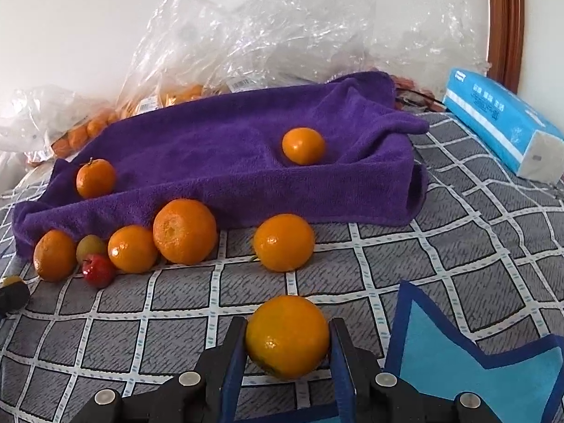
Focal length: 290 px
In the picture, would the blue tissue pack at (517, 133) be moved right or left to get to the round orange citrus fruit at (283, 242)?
Left.
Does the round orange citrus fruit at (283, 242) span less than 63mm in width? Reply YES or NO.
YES.
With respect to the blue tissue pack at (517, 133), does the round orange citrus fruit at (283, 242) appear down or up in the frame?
Down.
